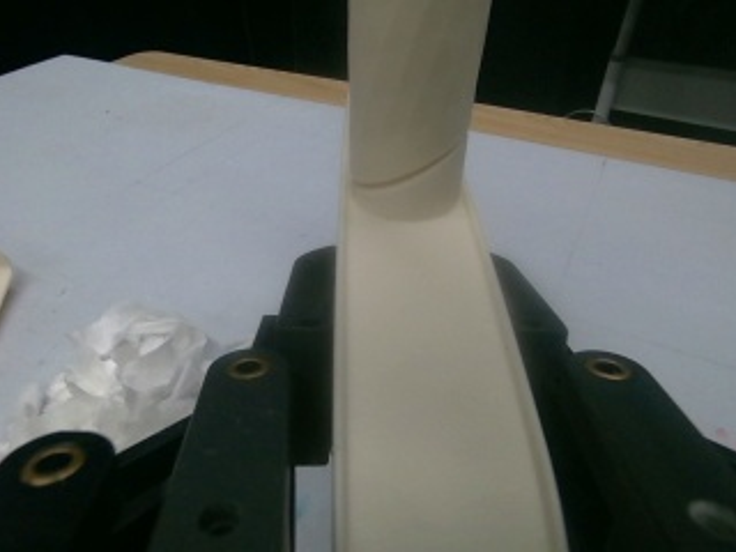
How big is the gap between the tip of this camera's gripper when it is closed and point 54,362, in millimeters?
149

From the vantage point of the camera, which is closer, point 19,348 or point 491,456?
point 491,456

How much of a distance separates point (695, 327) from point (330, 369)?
7.00 inches

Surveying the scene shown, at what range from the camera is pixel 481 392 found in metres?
0.072

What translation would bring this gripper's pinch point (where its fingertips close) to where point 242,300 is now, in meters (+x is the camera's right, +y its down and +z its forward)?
(-0.060, 0.004, 0.099)

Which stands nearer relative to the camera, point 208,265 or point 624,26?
point 208,265

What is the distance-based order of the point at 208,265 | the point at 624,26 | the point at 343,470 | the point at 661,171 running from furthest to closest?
the point at 624,26 > the point at 661,171 > the point at 208,265 > the point at 343,470

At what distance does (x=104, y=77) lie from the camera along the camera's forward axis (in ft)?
1.444

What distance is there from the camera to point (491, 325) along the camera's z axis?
0.267 ft

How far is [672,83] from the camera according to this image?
4.523 feet

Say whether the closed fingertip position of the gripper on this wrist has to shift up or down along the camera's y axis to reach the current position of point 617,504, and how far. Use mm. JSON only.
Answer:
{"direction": "down", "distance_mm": 19}

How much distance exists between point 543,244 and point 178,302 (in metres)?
0.169

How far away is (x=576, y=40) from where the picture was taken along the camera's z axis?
1460 mm

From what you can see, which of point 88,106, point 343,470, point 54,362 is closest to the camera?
point 343,470

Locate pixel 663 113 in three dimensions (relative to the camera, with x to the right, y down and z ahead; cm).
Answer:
(84.0, -46.2, 143.0)

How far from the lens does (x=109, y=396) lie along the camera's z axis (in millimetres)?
174

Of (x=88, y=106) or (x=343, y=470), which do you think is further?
(x=88, y=106)

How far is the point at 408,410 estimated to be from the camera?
0.070 metres

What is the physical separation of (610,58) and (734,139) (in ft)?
1.316

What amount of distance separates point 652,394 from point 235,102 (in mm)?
381

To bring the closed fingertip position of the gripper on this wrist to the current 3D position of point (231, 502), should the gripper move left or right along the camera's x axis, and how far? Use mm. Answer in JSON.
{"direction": "left", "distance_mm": 20}

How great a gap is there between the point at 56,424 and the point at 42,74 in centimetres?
41.4

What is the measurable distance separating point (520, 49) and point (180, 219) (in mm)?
1611

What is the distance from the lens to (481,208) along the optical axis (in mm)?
265

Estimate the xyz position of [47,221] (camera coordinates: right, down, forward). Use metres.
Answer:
(-0.170, -0.029, 0.260)

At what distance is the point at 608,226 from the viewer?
0.251 meters

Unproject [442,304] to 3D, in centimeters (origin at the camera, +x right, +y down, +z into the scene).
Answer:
(1.3, 0.5, 8.5)
